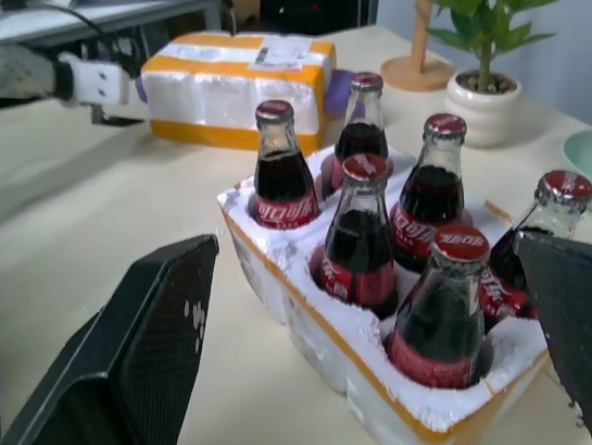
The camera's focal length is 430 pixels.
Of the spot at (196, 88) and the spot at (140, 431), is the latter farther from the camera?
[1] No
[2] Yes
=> 1
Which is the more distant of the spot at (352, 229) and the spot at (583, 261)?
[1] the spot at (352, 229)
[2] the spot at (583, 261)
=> 1
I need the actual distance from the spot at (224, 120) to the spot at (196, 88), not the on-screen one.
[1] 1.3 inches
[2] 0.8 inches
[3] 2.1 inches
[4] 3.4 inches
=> 3
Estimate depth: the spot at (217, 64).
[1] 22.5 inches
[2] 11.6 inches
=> 1
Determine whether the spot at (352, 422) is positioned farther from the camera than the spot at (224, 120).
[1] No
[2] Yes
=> 1
